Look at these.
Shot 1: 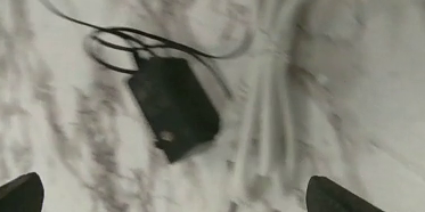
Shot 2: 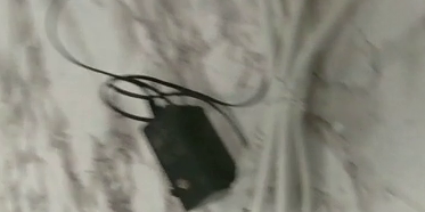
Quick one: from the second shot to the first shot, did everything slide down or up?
up
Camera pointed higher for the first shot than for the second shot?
no
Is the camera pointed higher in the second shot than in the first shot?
yes
